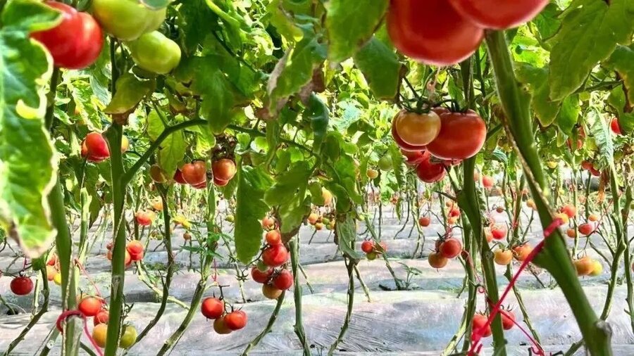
To fit around the green leaf seen at column 250, row 210, the fingers should spread five centimetres.
Of the two, the green unripe tomato seen at column 155, row 53 and the green leaf seen at column 250, row 210, the one nearest the camera is the green unripe tomato.
The width of the red tomato seen at column 458, row 136 is seven centimetres.
Measured across, the green unripe tomato seen at column 155, row 53 comes to six centimetres.
